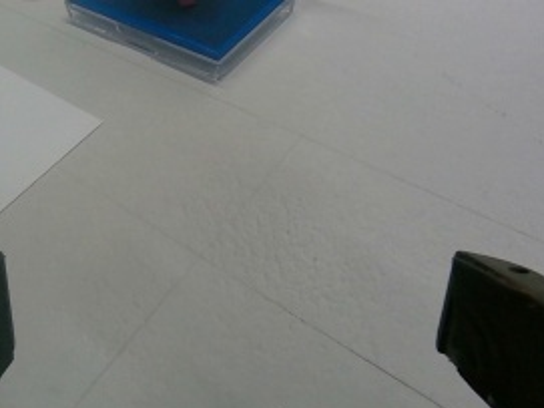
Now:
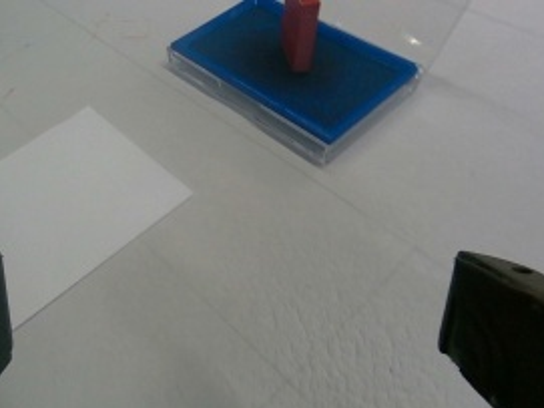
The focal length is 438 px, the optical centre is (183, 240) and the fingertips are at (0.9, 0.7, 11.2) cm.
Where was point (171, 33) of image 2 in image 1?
out of view
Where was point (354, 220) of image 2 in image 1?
[247, 121]
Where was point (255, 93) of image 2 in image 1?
[151, 28]
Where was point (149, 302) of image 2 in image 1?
[70, 215]
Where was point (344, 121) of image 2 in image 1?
[230, 39]
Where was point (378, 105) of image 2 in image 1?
[258, 23]
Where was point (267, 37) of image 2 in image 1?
out of view
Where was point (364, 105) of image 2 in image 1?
[246, 24]
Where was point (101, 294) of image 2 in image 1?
[25, 217]
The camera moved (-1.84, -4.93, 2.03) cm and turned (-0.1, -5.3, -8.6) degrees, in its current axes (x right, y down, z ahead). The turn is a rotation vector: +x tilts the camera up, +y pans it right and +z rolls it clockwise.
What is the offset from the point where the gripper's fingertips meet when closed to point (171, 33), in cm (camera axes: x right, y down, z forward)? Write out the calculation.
In image 1: out of view, so can't triangulate
Depth by eye ≈ 32.6 cm
Right of the camera = (x − centre x) × depth ÷ focal length = (171 − 183) × 32.6 ÷ 438 = -0.9 cm
Down from the camera = (y − centre y) × depth ÷ focal length = (33 − 240) × 32.6 ÷ 438 = -15.4 cm
Offset = (right, down, depth) − fingertips = (-0.9, -15.4, 32.6) − (0.9, 0.7, 11.2) = (-1.8, -16.1, 21.4) cm
Between the fingers? no
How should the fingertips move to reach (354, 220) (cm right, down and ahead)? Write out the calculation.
In image 1: (247, 121)
Lens distortion: small
Corrected for the turn = (247, 121) rotated by (0.1, 5.3, 8.6) degrees = (307, 132)
Shift in y = 132 − 220 = -88 px
Pixels from centre = 132 − 240 = -108 px
Depth = (focal length × move down − pixels from centre × move ahead) ÷ shift = (438 × (-4.93) − (-108) × 2.03) ÷ (-88) = (-2159.34 − (-219.24)) ÷ (-88) = -1940.1 ÷ (-88) = 22.0 cm
Right of the camera = (x − centre x) × depth ÷ focal length = (354 − 183) × 22.0 ÷ 438 = 8.6 cm
Down from the camera = (y − centre y) × depth ÷ focal length = (220 − 240) × 22.0 ÷ 438 = -1.0 cm
Offset = (right, down, depth) − fingertips = (8.6, -1.0, 22.0) − (0.9, 0.7, 11.2) = (7.7, -1.7, 10.8) cm
Between the fingers? no
